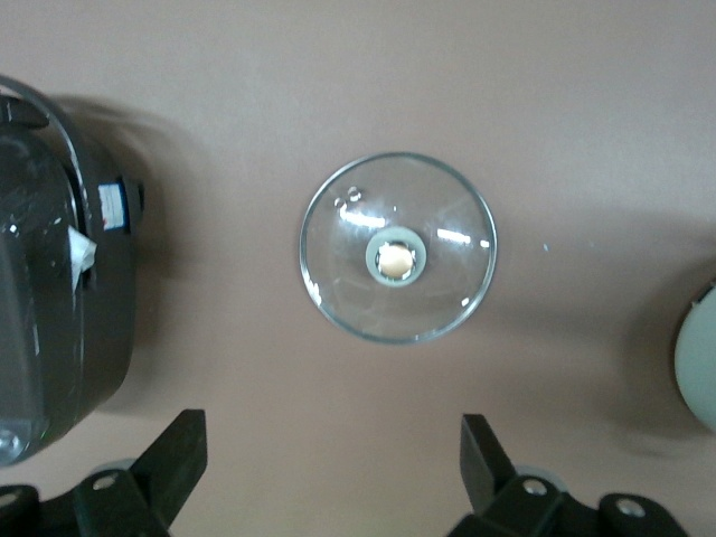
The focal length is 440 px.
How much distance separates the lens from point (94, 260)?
41.0 cm

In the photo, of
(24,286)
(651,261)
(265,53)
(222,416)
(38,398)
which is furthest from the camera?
(222,416)

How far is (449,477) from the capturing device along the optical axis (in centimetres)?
60.4

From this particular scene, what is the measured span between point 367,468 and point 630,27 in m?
0.629

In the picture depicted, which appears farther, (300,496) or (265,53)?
(300,496)

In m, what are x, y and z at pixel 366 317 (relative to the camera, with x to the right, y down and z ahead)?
(0.006, 0.056, 0.557)

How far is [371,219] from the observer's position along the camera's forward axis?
20.77 inches

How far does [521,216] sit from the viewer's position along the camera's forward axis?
0.521m

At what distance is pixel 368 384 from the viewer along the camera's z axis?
0.580m

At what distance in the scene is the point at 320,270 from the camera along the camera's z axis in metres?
0.546

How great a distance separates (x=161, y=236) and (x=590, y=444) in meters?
0.630

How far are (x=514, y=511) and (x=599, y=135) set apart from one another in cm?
51.3

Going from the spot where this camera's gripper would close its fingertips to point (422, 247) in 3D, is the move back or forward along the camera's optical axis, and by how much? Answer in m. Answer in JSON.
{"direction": "forward", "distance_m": 0.334}

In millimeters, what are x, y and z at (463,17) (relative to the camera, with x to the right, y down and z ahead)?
(113, -283, 476)

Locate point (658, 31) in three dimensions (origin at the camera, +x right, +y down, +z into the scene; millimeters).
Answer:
(324, -264, 470)

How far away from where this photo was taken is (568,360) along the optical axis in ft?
1.833

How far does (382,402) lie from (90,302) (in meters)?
0.366

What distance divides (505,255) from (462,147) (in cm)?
14.1

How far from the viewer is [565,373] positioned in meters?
0.563

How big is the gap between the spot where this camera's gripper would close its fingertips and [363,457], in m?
0.481

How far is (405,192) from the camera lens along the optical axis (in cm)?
51.9

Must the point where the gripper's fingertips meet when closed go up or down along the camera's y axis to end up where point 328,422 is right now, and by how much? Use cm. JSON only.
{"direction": "down", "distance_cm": 14.3}

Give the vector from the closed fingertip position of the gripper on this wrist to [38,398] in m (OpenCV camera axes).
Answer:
(-0.291, 0.055, 0.236)

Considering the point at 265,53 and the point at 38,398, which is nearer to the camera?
the point at 38,398

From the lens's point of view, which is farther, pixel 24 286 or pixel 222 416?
pixel 222 416

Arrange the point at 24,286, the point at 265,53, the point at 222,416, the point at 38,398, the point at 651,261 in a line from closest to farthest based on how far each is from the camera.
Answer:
the point at 24,286, the point at 38,398, the point at 265,53, the point at 651,261, the point at 222,416
